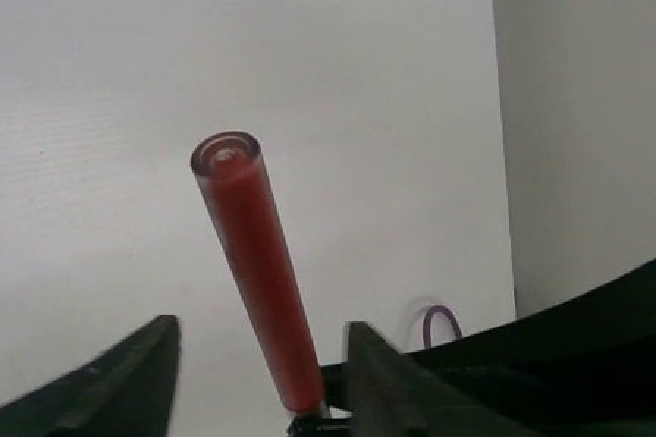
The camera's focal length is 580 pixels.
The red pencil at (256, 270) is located 3.3 cm from the end effector's fingertips.
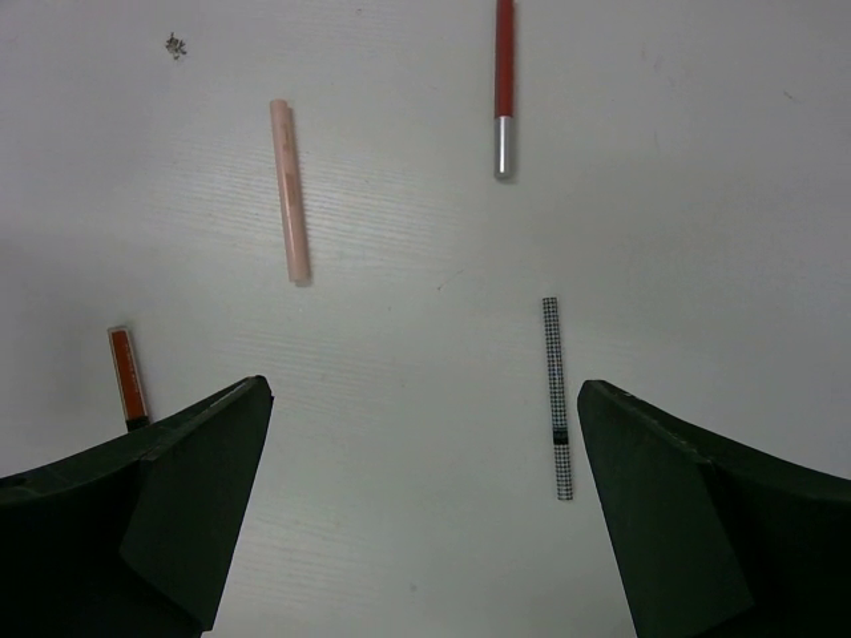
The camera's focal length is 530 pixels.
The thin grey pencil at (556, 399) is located 20.5 cm from the end effector's fingertips.
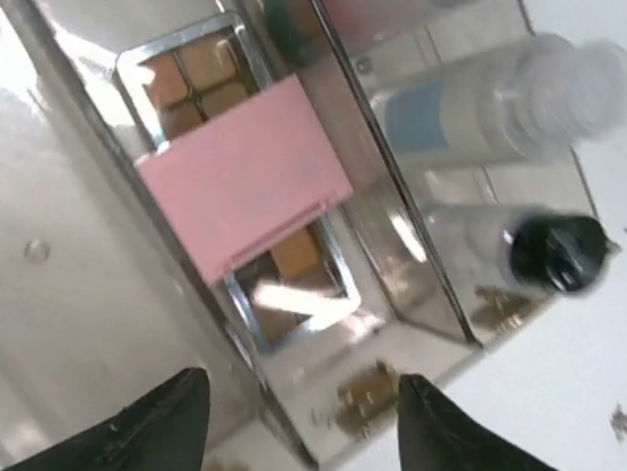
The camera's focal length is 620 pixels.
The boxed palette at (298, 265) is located 12.3 cm from the end effector's fingertips.
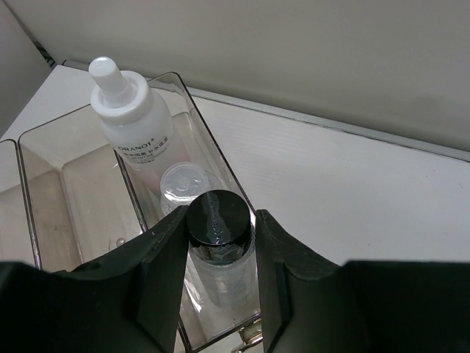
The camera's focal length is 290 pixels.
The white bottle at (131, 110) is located 7.4 cm from the end effector's fingertips.
